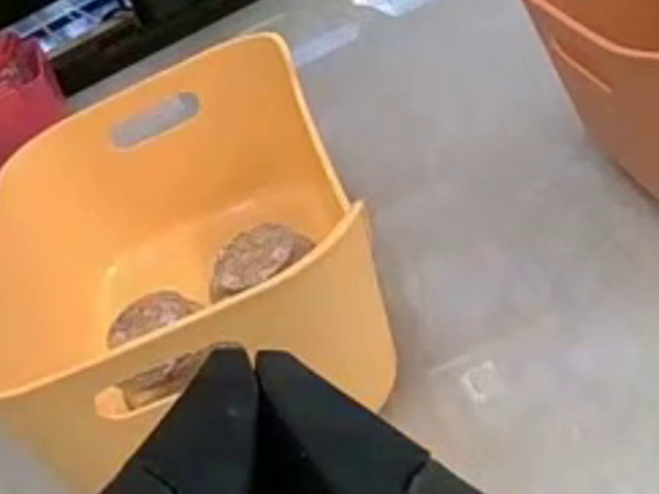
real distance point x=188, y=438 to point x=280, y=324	16.9 cm
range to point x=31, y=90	54.2 cm
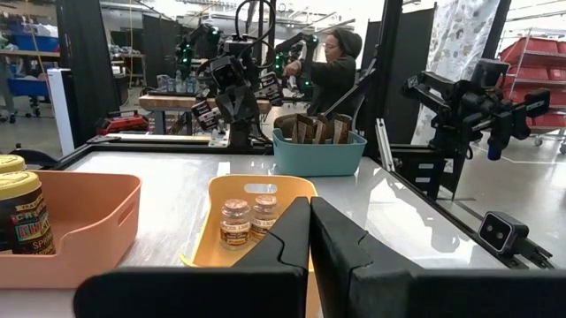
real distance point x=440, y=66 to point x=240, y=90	210.7 cm
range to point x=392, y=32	68.3 cm
